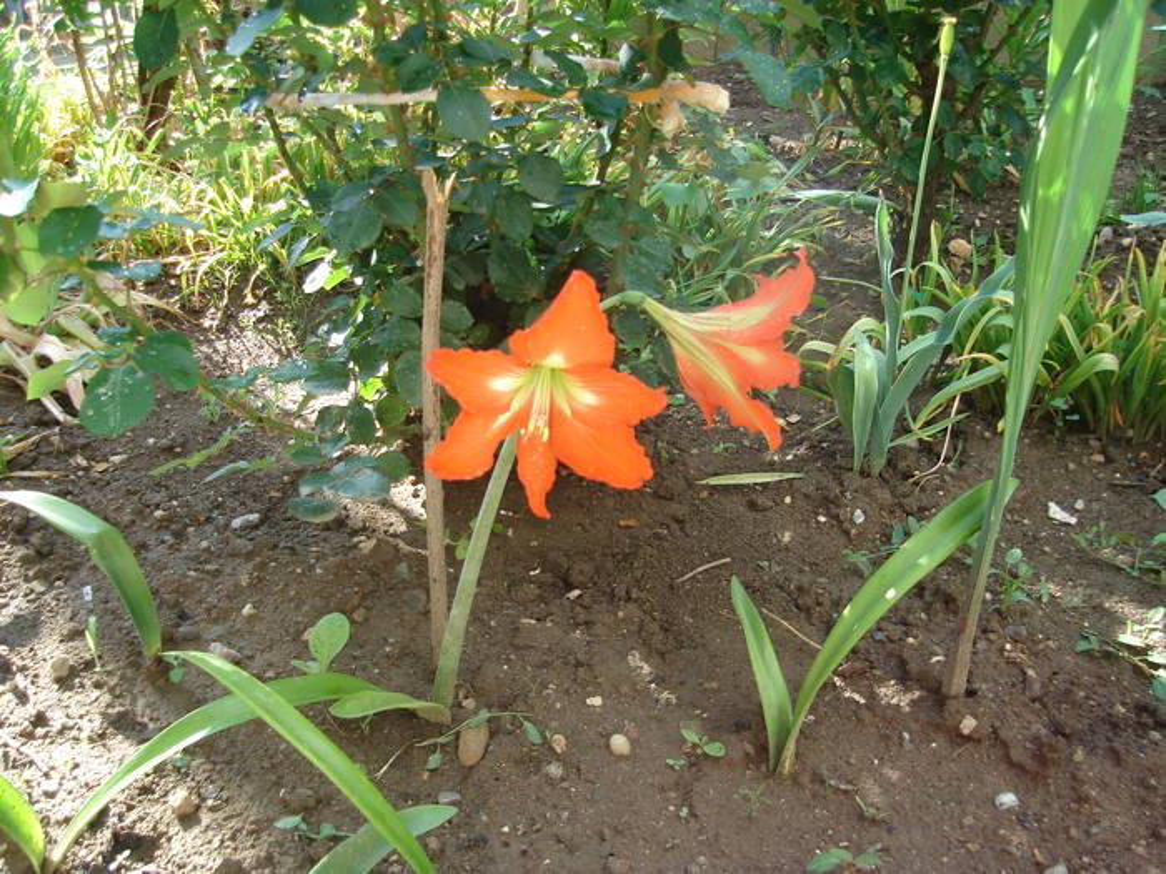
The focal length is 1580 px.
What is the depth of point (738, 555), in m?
1.295
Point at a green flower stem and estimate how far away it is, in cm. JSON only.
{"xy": [470, 576], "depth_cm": 102.5}
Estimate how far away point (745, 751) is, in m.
1.106
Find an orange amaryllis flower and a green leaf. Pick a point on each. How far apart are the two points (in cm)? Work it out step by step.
Orange amaryllis flower: at (547, 402), depth ≈ 91.4 cm
Green leaf: at (192, 734), depth ≈ 97.4 cm
Gap across the image ≈ 29.9 cm
Depth gap = 97.4 - 91.4 = 6.0 cm
Straight-line distance = √(gap across the image² + depth gap²) = √(29.9² + 6.0²) = 30.5 cm
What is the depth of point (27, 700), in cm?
114.4
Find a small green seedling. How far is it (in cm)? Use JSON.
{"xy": [307, 829], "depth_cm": 104.4}
